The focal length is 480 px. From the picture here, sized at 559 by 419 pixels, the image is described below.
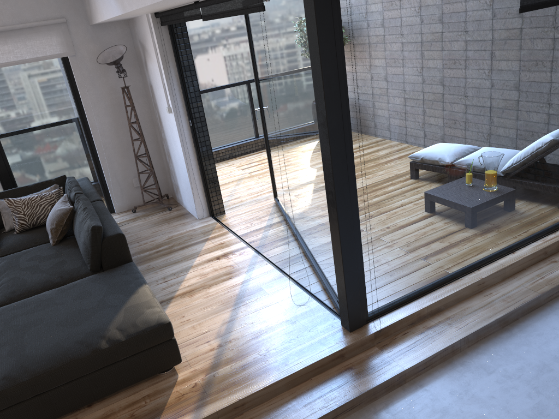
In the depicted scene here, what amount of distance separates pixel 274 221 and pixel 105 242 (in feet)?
6.02

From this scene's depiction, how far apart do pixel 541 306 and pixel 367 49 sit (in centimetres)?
214

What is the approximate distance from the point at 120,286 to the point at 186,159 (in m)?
1.96

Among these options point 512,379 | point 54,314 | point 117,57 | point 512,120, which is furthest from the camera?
point 117,57

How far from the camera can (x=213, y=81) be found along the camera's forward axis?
41459mm

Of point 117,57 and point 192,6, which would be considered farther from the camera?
point 117,57

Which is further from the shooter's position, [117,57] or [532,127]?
[117,57]

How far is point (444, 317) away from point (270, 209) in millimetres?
2448

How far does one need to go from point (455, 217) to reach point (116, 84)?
3906 mm

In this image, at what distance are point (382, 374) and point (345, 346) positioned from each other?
268 millimetres

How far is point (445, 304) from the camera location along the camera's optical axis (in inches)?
128

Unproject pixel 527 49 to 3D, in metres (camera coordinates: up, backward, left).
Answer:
(1.08, -3.12, -1.60)

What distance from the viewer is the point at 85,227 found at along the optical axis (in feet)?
11.9

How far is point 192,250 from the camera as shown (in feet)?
14.7

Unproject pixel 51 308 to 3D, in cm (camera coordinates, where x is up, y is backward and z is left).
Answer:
(-59, -311, 146)

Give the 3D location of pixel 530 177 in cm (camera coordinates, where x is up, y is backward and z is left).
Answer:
(29, -352, -182)

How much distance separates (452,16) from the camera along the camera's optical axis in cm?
276

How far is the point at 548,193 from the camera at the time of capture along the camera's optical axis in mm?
3683

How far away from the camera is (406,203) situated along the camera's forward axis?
9.86 feet

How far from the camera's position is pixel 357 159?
8.94 ft

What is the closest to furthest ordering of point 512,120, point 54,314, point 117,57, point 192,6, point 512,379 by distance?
1. point 512,379
2. point 54,314
3. point 512,120
4. point 192,6
5. point 117,57

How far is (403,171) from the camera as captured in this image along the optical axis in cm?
292

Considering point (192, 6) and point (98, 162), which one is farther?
point (98, 162)
